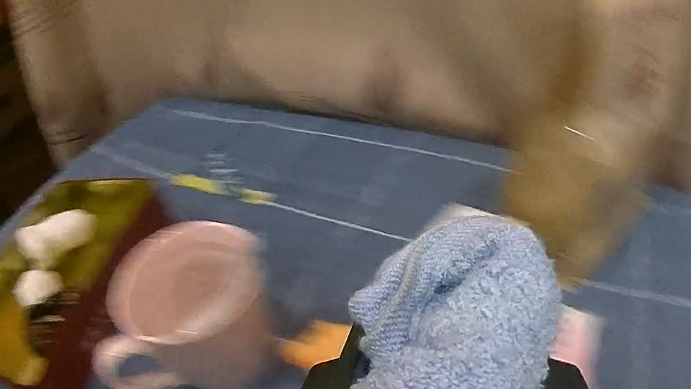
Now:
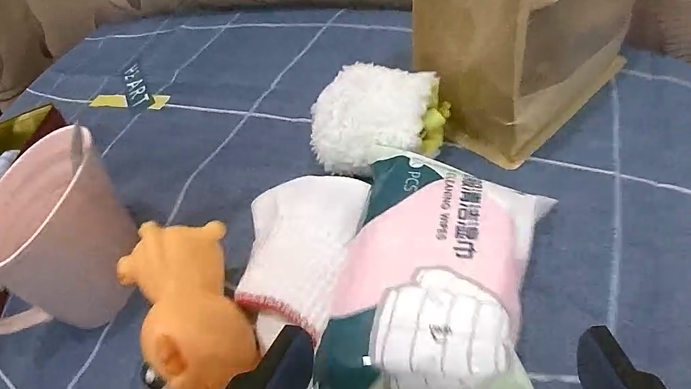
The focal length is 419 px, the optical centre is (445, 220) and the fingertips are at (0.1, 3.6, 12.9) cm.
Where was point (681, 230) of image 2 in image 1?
[681, 332]
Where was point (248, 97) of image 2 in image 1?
[346, 208]
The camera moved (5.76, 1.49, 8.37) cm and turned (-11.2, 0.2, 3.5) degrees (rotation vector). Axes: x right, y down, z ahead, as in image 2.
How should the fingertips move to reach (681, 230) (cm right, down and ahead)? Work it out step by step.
Same point in image 1: (681, 332)
Lens distortion: too large to triangulate
Depth ≈ 20.3 cm
Right of the camera ≈ 13.0 cm
Down from the camera ≈ 0.6 cm
From the fingertips = (right, down, depth) − fingertips = (13.0, 0.6, 20.3) − (0.1, 3.6, 12.9) = (12.9, -3.0, 7.4) cm
If I closed now, would that point be between the fingertips? no
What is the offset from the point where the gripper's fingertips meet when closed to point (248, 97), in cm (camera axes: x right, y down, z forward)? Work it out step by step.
Same point in image 1: (346, 208)
Lens distortion: too large to triangulate
Depth ≈ 28.1 cm
Right of the camera ≈ -14.8 cm
Down from the camera ≈ -9.2 cm
From the fingertips = (right, down, depth) − fingertips = (-14.8, -9.2, 28.1) − (0.1, 3.6, 12.9) = (-14.9, -12.8, 15.2) cm
If I closed now, would that point be between the fingertips? no
